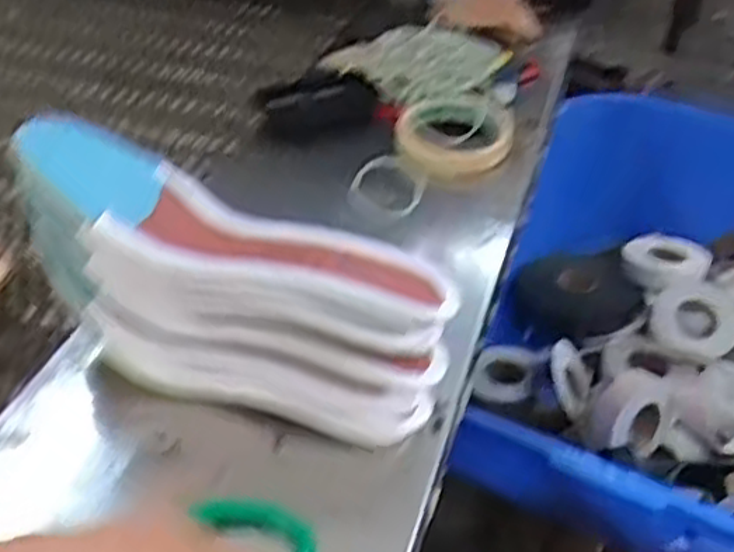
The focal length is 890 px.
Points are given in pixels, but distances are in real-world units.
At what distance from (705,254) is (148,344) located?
2.112 feet

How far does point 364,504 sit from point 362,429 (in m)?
0.057

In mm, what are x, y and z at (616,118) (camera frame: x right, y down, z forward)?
(293, -184, 1037)

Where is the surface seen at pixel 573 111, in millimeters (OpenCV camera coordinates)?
(243, -193, 1042)

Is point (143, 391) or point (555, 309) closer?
point (143, 391)

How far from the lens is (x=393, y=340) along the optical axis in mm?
441

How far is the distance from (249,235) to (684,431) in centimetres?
43.5

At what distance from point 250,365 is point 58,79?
528 millimetres

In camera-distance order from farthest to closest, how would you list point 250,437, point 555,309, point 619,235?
point 619,235
point 555,309
point 250,437

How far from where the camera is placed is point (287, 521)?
1.382 ft

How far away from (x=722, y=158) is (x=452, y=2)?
0.392 metres

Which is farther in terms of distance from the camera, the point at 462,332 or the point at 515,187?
the point at 462,332

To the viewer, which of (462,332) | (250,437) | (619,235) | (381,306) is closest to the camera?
(381,306)

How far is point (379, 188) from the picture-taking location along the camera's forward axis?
69.1 cm

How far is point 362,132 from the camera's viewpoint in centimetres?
76.6

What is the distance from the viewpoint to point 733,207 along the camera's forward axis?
1.194 meters

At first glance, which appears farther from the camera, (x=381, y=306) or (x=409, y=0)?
(x=409, y=0)

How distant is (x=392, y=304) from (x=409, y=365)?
37 millimetres

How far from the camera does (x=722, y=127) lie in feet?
3.268

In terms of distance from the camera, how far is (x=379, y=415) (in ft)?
1.510

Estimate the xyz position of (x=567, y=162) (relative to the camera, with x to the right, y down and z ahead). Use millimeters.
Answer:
(266, -151, 1173)

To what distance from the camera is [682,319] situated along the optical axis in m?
0.846

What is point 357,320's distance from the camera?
436 millimetres
